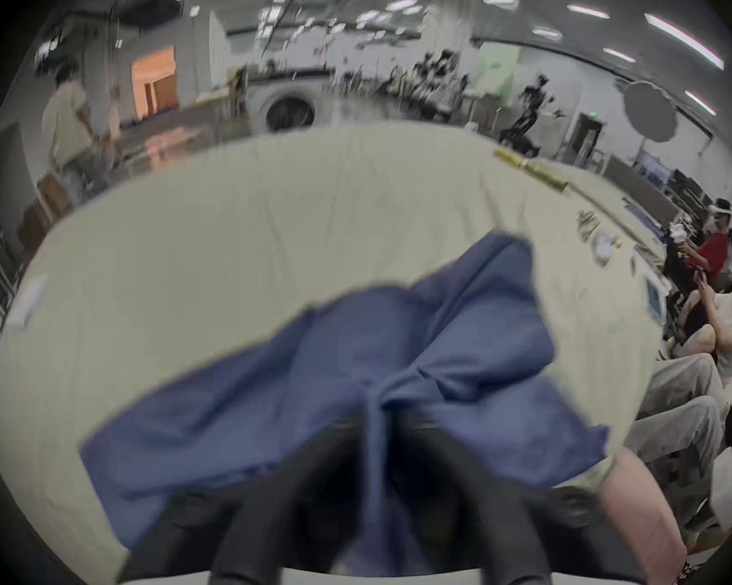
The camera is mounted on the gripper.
closer one (the spot at pixel x=391, y=394, the spot at pixel x=388, y=154) - The spot at pixel x=391, y=394
distance the spot at pixel x=187, y=378 to the spot at pixel x=243, y=221 - 250 millimeters
more remote of the spot at pixel x=243, y=221 and the spot at pixel x=478, y=192 - The spot at pixel x=478, y=192
the spot at pixel x=240, y=302 range from camera - 247 millimeters
